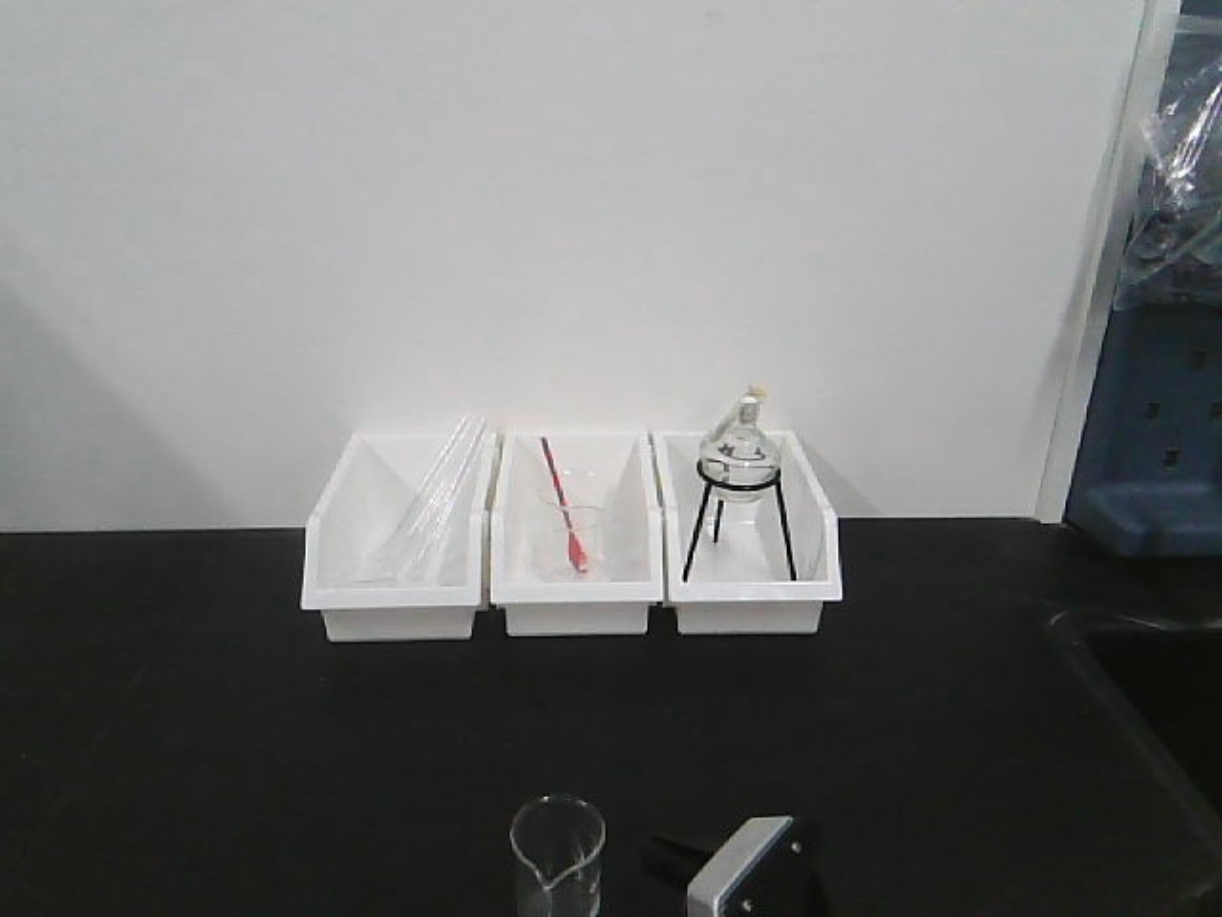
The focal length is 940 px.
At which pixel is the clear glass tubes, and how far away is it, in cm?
(400, 554), 97.5 cm
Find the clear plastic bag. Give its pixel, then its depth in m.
(1173, 243), 0.861 m
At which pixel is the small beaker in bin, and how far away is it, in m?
(592, 532), 0.994 m
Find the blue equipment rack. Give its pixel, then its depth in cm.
(1146, 480), 102.6 cm
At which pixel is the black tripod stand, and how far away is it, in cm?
(709, 488), 101.7 cm
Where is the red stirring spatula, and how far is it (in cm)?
(579, 560), 95.5 cm
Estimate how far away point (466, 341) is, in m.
0.969
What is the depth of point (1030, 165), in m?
0.921
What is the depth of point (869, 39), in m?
0.870
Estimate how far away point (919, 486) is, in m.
1.061
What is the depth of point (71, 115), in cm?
86.7
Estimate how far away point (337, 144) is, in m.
0.893
